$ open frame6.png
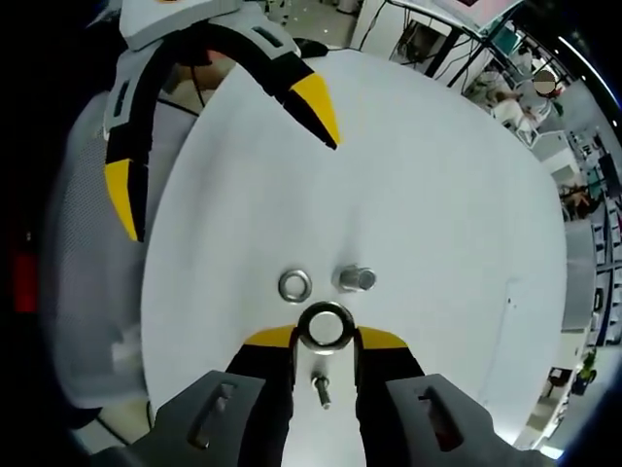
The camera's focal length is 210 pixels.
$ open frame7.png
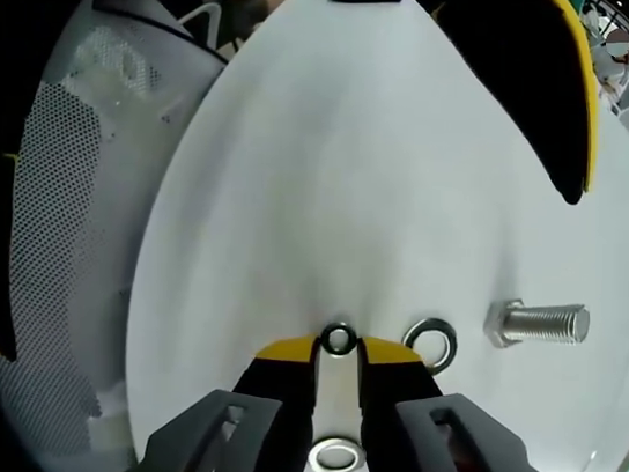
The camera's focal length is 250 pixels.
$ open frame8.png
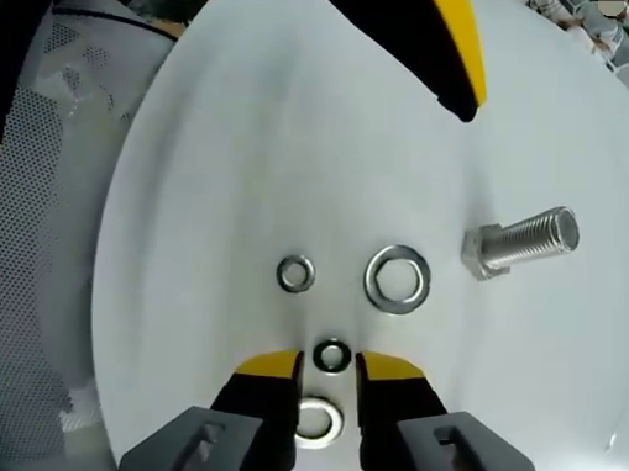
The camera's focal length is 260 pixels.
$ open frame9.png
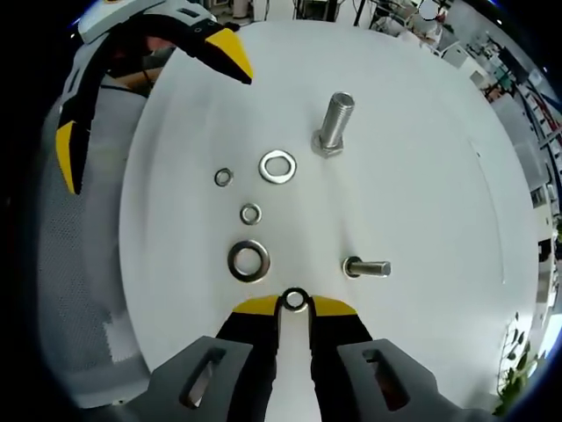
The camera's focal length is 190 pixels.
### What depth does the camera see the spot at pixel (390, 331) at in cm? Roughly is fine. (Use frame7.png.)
12 cm

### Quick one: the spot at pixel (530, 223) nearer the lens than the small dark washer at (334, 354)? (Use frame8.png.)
yes

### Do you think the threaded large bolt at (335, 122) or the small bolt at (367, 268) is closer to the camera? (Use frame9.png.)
the small bolt

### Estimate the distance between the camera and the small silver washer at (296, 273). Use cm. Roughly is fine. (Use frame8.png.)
13 cm

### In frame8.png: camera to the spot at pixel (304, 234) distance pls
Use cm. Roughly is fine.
13 cm

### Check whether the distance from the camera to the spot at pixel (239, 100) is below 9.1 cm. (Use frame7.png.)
no

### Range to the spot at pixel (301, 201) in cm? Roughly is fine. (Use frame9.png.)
16 cm

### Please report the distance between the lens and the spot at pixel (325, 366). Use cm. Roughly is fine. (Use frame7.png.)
12 cm

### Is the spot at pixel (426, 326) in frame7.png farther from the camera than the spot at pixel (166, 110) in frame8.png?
no

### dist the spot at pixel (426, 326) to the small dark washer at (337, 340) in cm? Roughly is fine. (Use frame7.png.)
5 cm

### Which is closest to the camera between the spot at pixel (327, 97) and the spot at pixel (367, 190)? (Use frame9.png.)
the spot at pixel (367, 190)

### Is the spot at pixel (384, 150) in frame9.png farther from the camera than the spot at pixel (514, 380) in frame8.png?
yes

